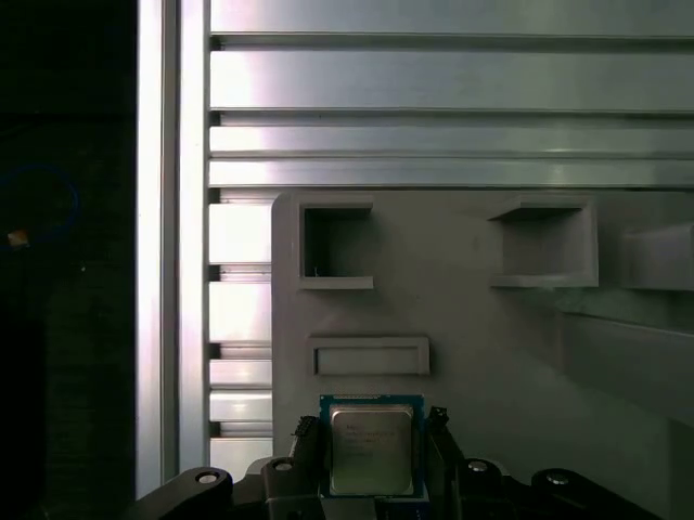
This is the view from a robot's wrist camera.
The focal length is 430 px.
The distance between the lens and the spot at [172, 361] is 0.22m.
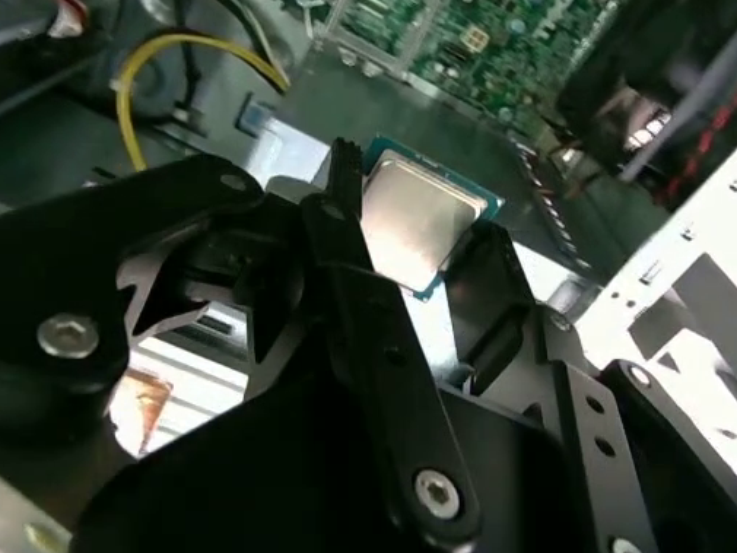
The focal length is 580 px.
The distance between the lens and the spot at [114, 477] is 0.06m.
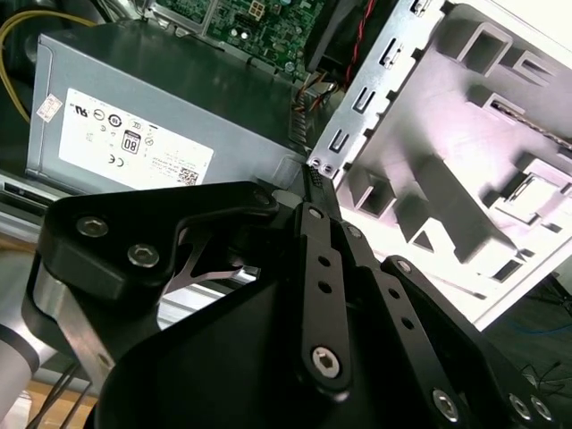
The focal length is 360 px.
The distance between the lens and the spot at [319, 201] is 0.15m.
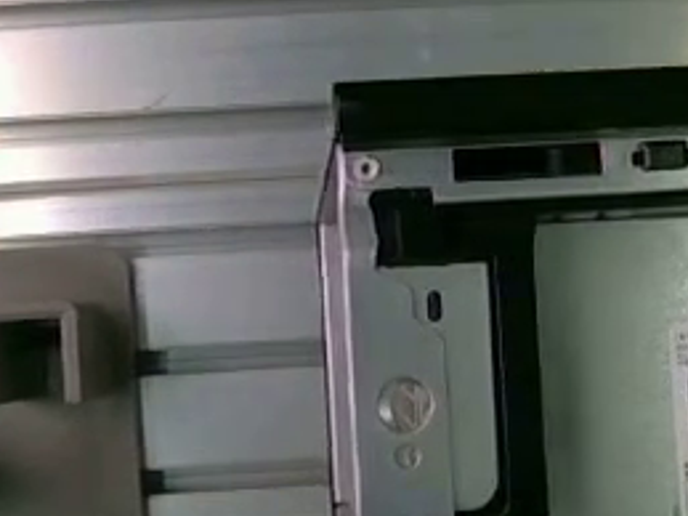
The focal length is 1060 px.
The distance between the lens and the spot at [272, 238] is 0.36m.
